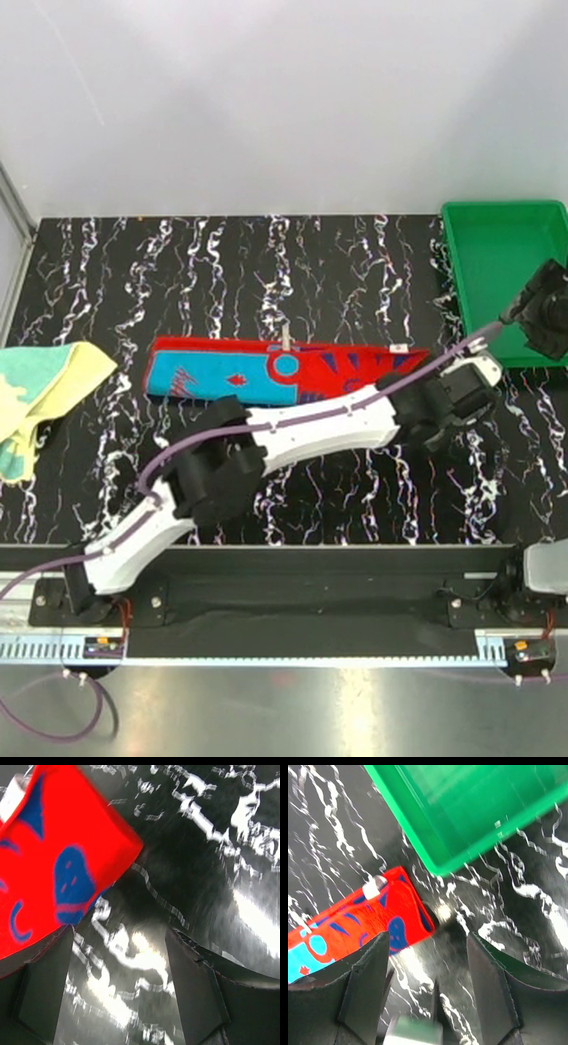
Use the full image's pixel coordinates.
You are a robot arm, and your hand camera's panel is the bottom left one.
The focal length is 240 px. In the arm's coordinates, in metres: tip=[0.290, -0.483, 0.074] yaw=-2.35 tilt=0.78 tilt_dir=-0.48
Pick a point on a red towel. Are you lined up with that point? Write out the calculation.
Red towel: at (30, 874)
Spot straight below the gripper: (139, 915)
Gap right in the picture ≈ -0.104 m
Gap up in the picture ≈ 0.033 m
Picture right, in the arm's axes = (cos(yaw), sin(yaw)) = (cos(-2.35), sin(-2.35)) = (-0.703, -0.711)
Picture up, in the arm's axes = (-sin(yaw), cos(yaw)) = (0.711, -0.703)
Move = gap right × picture right + gap up × picture up = -0.104 × (-0.703, -0.711) + 0.033 × (0.711, -0.703) = (0.097, 0.051) m
Goal = tip + move = (0.290, -0.483) + (0.097, 0.051) = (0.387, -0.432) m
Length of the move = √(0.097² + 0.051²) = 0.110 m
Lined up (within 0.02 m)? 0.110 ≥ 0.02, so no
